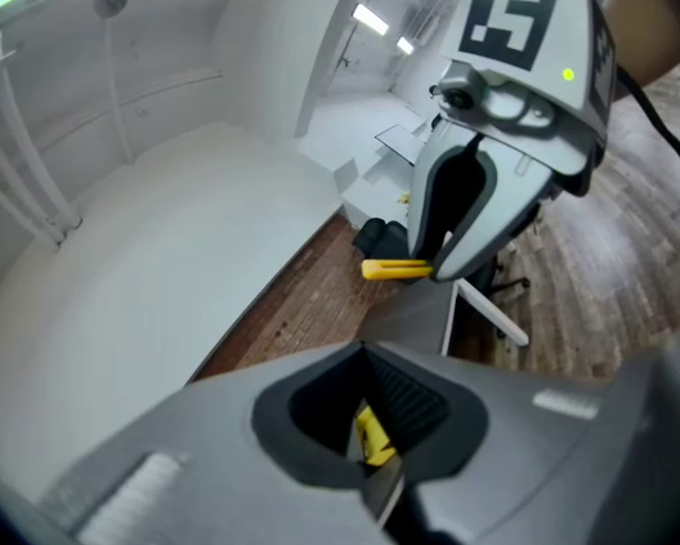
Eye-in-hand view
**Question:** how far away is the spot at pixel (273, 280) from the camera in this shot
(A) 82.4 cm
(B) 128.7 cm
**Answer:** B

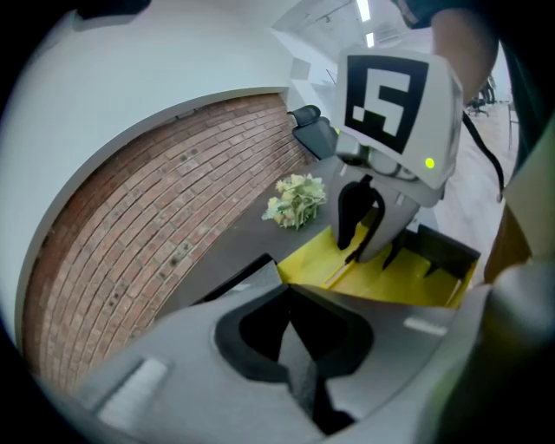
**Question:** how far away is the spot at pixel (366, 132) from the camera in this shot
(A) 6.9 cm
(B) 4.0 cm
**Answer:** A

